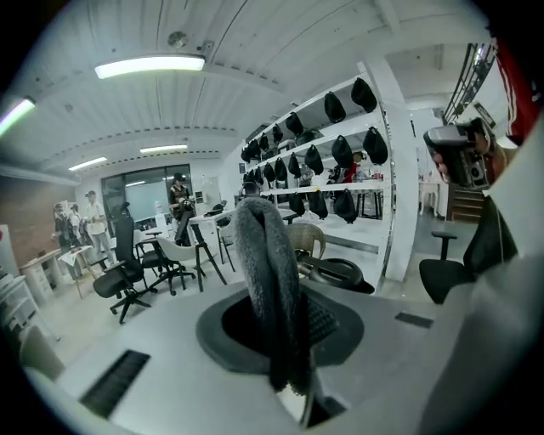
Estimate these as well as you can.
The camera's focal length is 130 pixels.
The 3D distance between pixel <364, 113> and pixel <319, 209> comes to 1.295 m.
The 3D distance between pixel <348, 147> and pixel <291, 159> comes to 0.563 m.
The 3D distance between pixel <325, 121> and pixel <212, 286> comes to 2.575 m.
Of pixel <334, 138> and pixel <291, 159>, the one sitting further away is pixel <291, 159>.
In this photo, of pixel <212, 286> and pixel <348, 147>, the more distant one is pixel <212, 286>.
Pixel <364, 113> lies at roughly 1.055 m from the camera.
